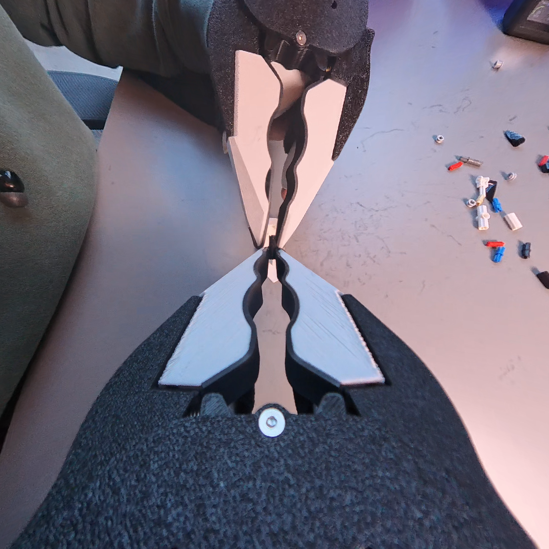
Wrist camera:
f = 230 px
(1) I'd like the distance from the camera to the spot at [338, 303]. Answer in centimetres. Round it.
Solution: 9 cm
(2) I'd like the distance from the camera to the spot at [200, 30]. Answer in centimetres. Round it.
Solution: 19 cm
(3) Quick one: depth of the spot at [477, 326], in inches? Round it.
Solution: 8 in
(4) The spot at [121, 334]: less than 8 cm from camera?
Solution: No
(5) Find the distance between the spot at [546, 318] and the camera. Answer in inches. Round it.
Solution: 8 in
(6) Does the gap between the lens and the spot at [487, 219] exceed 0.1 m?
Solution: Yes
